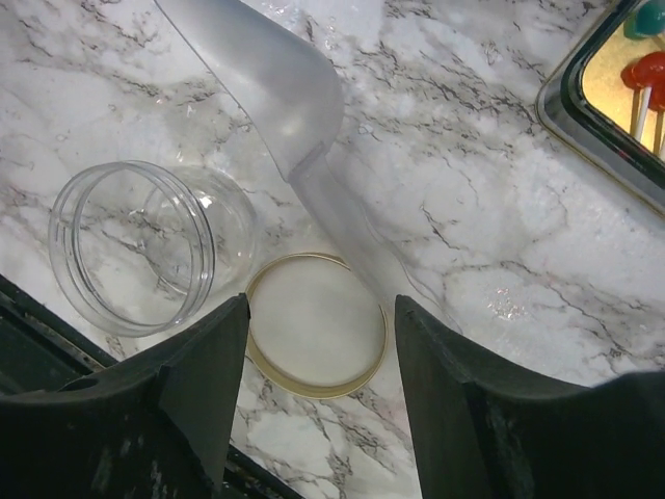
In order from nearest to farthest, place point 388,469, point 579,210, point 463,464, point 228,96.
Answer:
point 463,464 < point 579,210 < point 228,96 < point 388,469

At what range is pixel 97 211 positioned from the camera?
0.26 metres

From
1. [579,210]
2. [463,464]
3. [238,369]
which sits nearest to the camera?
[463,464]

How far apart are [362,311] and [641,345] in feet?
0.46

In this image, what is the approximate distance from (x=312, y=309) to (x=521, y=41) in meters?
0.17

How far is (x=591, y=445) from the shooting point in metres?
0.04

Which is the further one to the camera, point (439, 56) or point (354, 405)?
point (354, 405)

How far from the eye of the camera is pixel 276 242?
234 millimetres

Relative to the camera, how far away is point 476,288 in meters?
0.21

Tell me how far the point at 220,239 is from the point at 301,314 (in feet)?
0.21

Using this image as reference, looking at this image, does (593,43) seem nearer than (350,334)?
Yes

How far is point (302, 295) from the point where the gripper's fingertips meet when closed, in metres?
0.09

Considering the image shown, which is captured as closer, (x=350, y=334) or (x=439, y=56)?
(x=439, y=56)

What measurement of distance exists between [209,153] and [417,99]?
0.12 metres

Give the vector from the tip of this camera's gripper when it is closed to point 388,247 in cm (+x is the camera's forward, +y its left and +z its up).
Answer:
(7.0, -3.4, 2.2)

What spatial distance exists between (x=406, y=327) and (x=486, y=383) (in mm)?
49

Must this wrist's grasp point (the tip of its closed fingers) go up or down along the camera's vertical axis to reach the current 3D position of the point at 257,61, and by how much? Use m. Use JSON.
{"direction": "up", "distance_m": 0.095}

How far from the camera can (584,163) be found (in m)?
0.19

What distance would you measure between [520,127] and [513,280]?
7.5 cm

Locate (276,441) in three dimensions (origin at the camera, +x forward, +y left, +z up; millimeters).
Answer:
(259, 38, -121)

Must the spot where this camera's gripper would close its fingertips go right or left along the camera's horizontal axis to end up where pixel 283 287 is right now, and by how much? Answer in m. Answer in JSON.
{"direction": "left", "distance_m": 0.025}

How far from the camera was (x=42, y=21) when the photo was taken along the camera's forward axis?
0.793ft

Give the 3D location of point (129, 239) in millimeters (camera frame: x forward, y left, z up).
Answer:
(256, 131, 8)

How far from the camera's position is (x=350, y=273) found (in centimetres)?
22.6

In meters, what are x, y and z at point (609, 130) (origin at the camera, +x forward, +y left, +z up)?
(0.143, -0.097, 0.043)

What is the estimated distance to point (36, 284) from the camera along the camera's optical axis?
28.1cm

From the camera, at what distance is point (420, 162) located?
0.681ft
